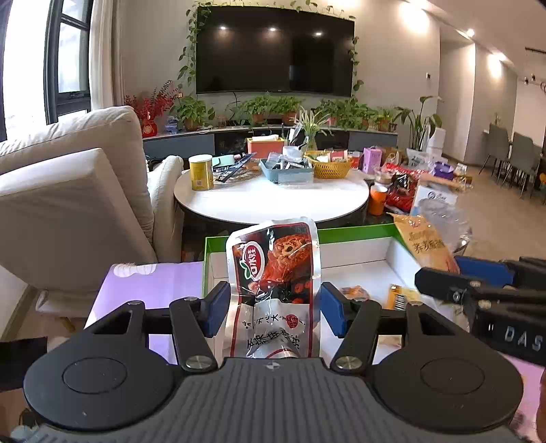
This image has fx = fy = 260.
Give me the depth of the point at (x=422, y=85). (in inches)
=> 97.7 in
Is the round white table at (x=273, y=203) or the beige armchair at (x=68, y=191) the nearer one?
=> the beige armchair
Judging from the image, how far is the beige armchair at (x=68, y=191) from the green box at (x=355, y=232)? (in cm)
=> 47.8 cm
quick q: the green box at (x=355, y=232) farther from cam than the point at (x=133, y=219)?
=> no
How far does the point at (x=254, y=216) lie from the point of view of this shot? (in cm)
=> 72.3 cm
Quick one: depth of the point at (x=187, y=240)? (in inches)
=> 37.0 in
